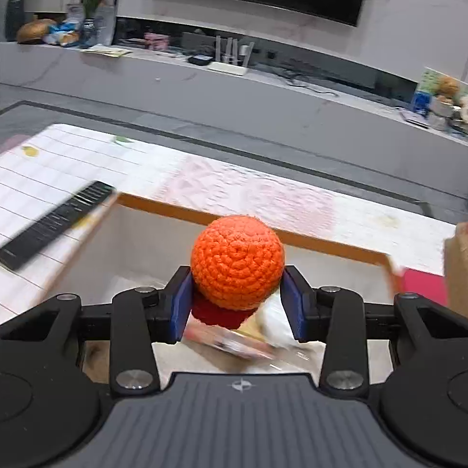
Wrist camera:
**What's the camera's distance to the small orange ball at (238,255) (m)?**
about 0.13m

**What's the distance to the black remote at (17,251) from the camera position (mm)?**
about 376mm

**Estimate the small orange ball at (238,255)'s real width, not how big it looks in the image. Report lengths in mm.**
about 38mm

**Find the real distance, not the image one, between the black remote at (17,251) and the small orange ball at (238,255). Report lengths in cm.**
about 37cm

